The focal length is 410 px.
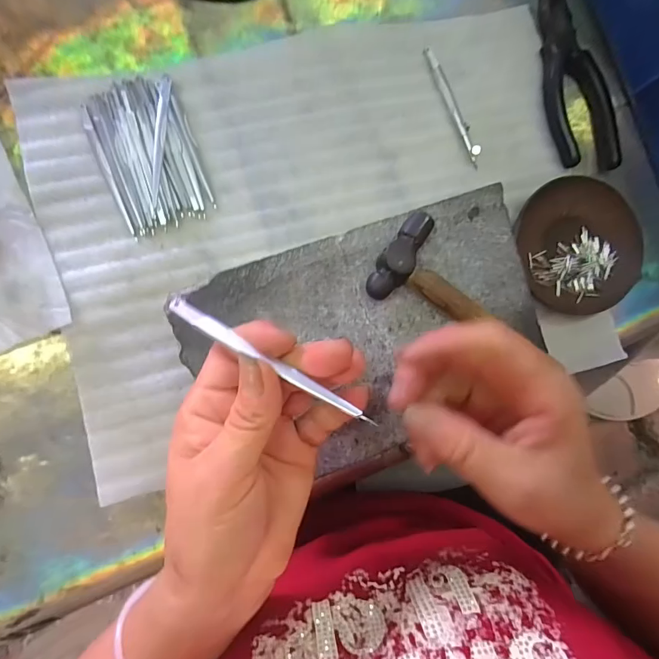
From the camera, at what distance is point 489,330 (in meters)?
0.177

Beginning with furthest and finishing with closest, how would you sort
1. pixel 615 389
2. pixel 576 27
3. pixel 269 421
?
pixel 615 389, pixel 576 27, pixel 269 421

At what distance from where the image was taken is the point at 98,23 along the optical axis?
1.044 ft

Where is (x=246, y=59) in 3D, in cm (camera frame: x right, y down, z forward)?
(-6.7, -21.7, 33.2)

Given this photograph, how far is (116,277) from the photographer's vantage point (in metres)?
0.313

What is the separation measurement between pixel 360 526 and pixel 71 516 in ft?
0.763

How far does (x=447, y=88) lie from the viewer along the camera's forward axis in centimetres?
35.3

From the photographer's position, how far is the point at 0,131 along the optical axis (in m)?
0.304

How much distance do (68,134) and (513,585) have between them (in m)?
0.422

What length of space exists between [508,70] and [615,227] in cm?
16.8

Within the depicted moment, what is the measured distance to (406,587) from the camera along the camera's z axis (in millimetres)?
236

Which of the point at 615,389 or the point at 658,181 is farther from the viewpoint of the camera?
the point at 615,389

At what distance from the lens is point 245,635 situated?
229 mm

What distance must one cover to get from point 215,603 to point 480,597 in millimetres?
136

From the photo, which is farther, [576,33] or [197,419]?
[576,33]

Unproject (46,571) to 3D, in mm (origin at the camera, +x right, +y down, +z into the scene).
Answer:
(-207, 177, 301)

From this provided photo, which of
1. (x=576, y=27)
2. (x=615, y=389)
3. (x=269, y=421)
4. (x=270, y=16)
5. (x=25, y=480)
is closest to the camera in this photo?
(x=269, y=421)

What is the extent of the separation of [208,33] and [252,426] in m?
0.324

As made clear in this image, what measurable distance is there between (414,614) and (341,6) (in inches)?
17.31

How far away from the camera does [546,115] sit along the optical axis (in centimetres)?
36.8

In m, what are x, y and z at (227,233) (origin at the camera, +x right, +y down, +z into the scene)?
(-0.080, -0.076, 0.325)

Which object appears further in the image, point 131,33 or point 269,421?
point 131,33

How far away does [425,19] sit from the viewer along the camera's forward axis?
0.351 metres
